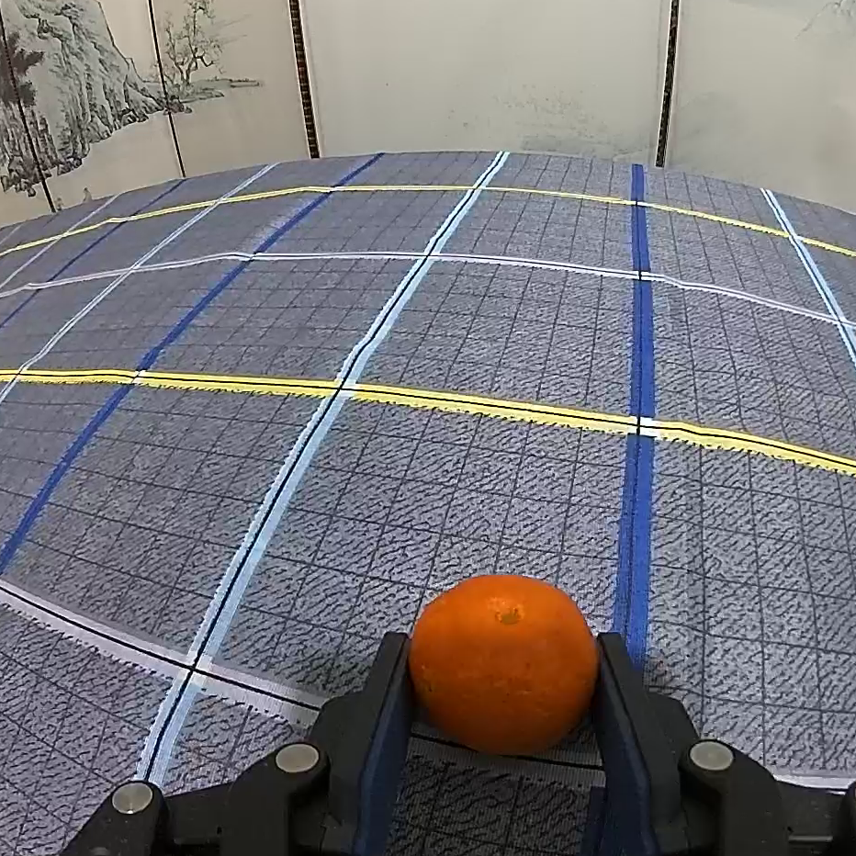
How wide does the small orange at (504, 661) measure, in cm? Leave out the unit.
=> 3.5
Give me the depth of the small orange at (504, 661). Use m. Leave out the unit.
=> 0.097
